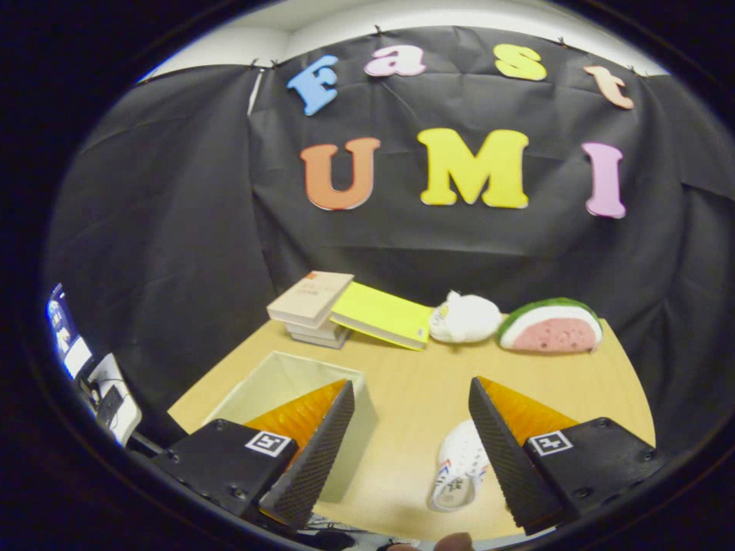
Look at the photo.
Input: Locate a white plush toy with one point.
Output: column 465, row 317
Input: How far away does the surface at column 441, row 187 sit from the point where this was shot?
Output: 71.3cm
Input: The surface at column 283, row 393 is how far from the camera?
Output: 42.2cm
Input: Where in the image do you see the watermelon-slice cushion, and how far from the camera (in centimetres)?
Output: column 550, row 327, 46.6cm
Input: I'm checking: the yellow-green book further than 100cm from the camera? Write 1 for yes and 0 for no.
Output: 0
